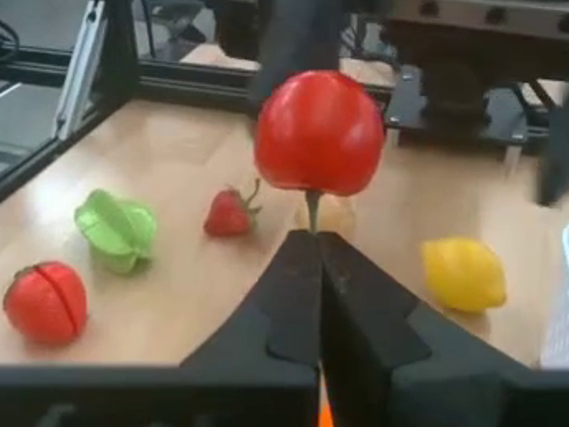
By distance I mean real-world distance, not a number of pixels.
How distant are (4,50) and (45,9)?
287.6 cm

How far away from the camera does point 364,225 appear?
41.8 centimetres

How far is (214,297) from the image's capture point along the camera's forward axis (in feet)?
1.164

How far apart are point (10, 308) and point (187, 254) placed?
123 mm

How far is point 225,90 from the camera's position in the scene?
578 mm

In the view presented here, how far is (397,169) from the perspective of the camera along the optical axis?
483mm

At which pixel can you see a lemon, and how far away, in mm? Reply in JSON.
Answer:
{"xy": [463, 273], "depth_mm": 331}

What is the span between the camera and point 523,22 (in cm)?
15.8

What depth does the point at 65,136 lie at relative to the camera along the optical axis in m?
0.520

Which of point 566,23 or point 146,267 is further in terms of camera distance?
point 146,267

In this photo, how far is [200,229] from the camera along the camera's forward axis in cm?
41.1

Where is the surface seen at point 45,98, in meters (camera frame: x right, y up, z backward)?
(-1.234, 0.593, -2.679)

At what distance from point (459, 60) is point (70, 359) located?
0.859 feet

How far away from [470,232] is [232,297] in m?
0.187

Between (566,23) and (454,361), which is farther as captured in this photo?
(566,23)

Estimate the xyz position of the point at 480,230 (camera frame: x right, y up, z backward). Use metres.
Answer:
(0.147, -0.012, -0.414)

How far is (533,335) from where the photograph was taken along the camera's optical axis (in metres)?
0.334

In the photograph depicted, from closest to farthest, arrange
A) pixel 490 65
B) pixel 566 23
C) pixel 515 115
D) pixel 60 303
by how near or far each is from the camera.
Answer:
pixel 566 23 < pixel 490 65 < pixel 60 303 < pixel 515 115
